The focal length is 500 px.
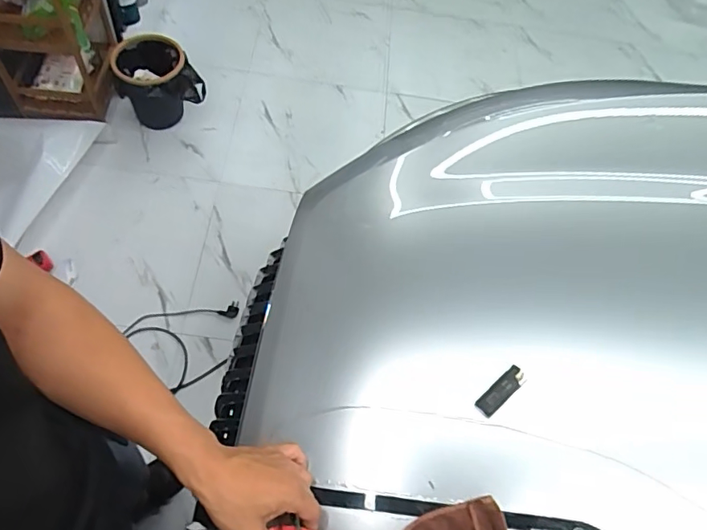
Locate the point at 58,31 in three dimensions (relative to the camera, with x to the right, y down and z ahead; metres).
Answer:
(-0.911, -0.720, 1.476)

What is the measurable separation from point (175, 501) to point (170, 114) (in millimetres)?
1340

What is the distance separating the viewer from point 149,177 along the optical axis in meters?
1.834

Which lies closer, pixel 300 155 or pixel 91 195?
pixel 91 195

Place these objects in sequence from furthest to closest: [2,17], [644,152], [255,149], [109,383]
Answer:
[255,149] → [2,17] → [644,152] → [109,383]

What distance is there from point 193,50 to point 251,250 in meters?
1.056

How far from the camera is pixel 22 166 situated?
1612mm

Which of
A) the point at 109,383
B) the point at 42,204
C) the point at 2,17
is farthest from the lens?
the point at 42,204

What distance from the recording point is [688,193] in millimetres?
898

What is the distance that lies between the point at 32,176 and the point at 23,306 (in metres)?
1.499

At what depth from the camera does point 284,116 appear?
7.091 feet

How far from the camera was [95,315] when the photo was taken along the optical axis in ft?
1.489

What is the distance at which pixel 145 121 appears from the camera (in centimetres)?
189.1

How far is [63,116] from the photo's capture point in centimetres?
175.4

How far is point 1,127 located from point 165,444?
66.25 inches

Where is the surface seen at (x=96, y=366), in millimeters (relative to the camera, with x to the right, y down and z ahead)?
(-235, 93, 440)

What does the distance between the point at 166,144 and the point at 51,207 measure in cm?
49.9

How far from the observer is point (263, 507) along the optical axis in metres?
0.485

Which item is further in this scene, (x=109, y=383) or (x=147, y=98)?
(x=147, y=98)

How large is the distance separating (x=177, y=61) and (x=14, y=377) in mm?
1675

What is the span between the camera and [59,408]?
459 mm

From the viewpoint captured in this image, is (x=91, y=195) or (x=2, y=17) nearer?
(x=2, y=17)

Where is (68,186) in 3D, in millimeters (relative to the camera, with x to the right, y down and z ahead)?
(-997, -274, 1676)
